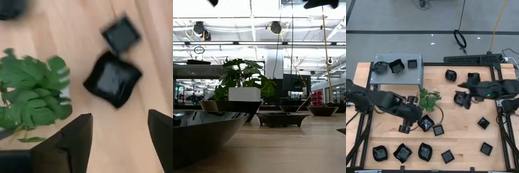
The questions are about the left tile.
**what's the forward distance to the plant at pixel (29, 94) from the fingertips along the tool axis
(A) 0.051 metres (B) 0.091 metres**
B

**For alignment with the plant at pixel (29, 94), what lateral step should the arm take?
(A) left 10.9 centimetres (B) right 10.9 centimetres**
A

